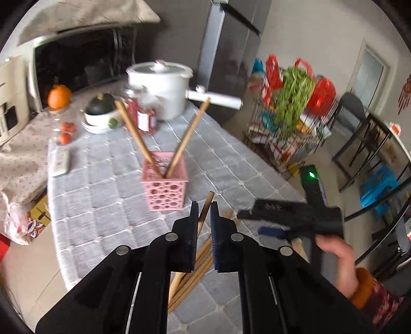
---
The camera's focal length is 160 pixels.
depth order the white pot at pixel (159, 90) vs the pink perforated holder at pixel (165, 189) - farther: The white pot.
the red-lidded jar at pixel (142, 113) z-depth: 408 mm.
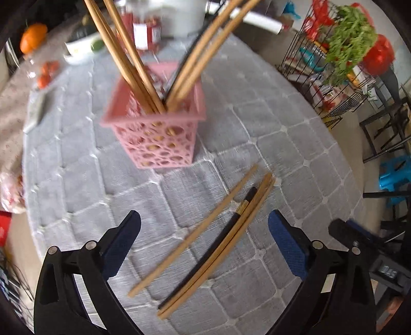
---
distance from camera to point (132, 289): 133 mm.
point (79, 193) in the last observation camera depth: 161 mm.
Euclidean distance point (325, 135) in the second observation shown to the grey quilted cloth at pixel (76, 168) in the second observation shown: 446 mm.
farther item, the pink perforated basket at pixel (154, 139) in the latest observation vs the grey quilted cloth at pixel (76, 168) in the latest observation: The grey quilted cloth.
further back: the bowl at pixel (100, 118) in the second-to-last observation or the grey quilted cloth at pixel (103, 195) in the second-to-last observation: The bowl.
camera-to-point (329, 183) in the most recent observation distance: 216 mm.
